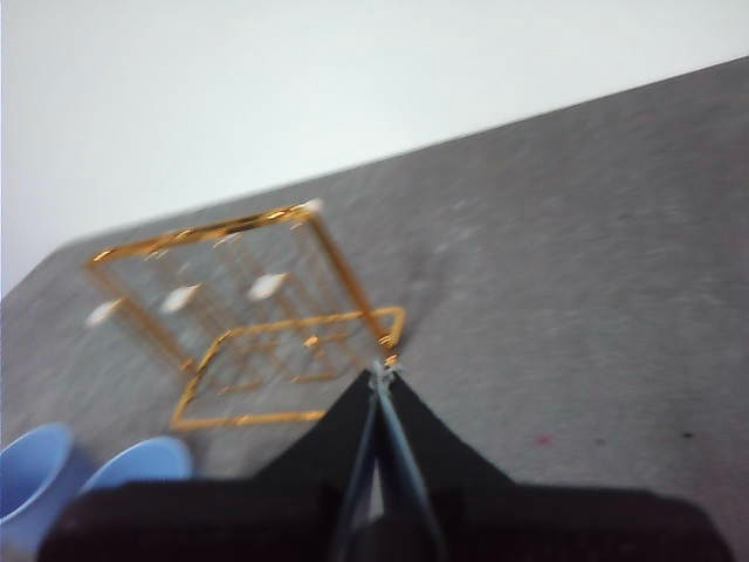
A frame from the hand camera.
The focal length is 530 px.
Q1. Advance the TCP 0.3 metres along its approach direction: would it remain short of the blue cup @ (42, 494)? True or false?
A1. false

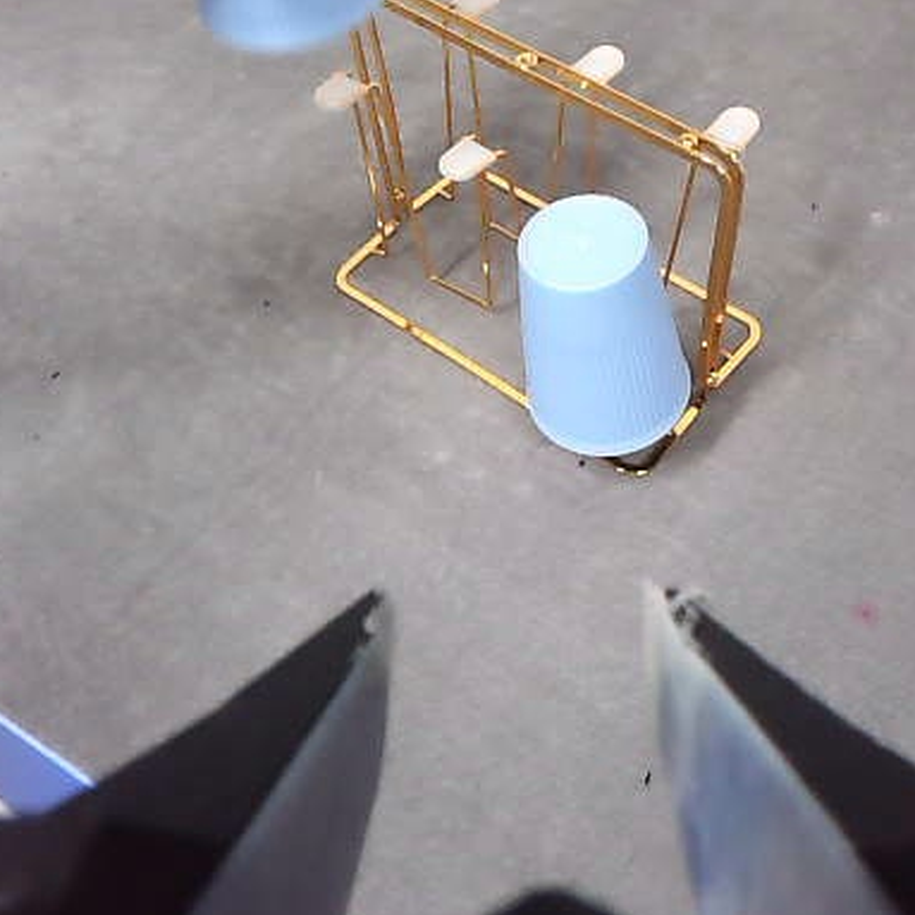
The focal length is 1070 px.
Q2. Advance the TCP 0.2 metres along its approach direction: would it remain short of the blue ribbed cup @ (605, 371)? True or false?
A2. true

